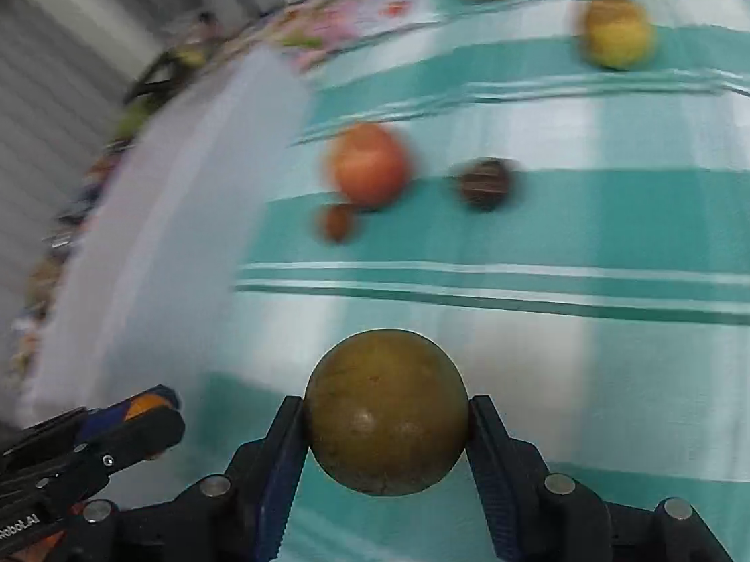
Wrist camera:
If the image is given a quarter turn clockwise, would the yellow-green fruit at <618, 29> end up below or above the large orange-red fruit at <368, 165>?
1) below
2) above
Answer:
1
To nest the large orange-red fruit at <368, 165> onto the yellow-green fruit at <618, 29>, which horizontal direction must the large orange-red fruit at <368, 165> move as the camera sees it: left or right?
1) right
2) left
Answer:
1
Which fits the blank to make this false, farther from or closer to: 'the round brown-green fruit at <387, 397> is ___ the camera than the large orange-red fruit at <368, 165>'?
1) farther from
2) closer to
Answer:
1
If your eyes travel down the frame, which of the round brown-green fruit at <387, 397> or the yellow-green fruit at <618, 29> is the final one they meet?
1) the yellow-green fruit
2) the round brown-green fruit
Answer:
2
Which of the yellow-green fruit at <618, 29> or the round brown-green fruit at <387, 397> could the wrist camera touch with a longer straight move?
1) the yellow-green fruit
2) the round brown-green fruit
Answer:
1
